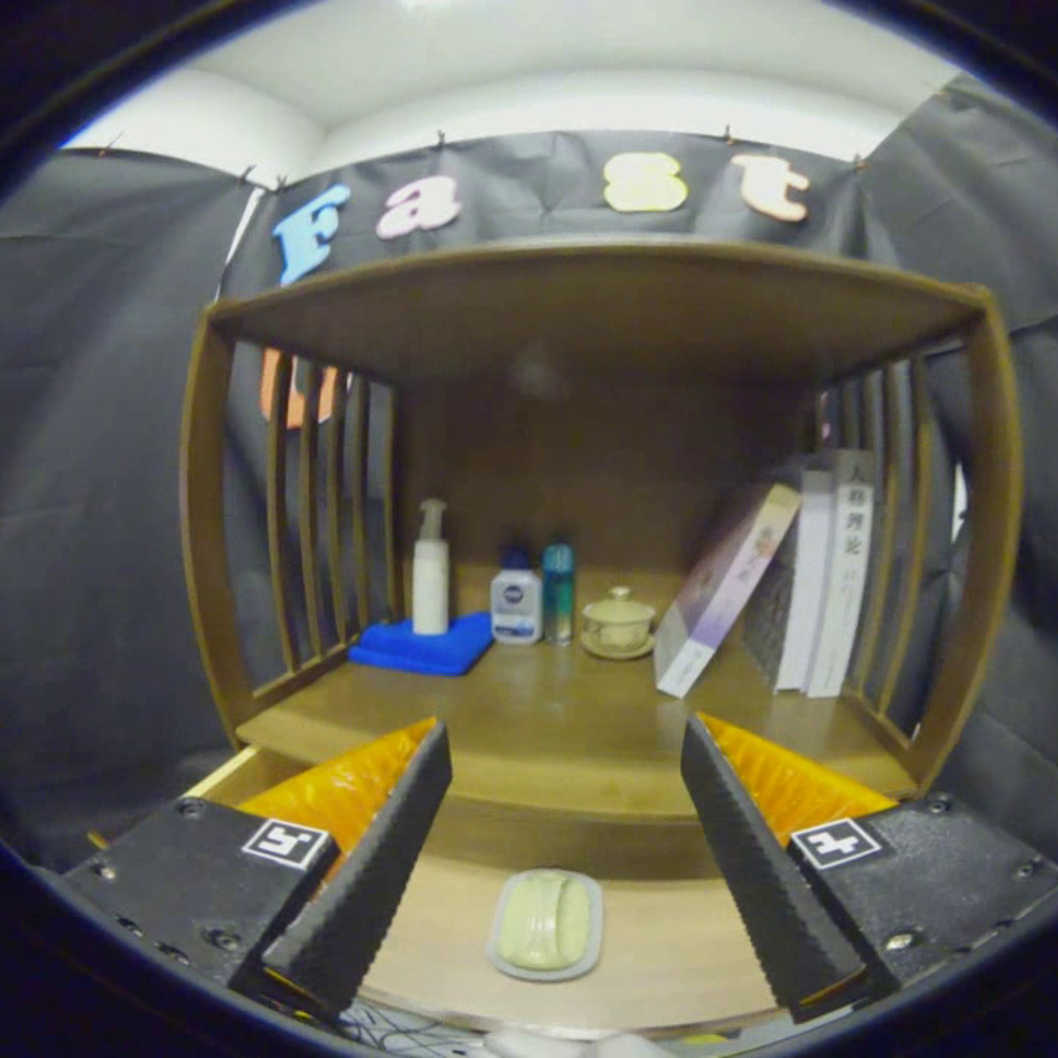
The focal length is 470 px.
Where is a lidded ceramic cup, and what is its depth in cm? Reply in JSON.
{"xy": [617, 619], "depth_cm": 50.5}
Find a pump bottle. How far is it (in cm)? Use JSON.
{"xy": [429, 570], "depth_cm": 55.4}
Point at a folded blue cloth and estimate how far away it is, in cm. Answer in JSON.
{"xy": [423, 647], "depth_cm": 48.0}
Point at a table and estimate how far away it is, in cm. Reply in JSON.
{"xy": [563, 735], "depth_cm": 35.1}
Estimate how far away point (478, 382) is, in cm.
54.6
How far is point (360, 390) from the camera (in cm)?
48.5
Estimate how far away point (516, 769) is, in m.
0.300
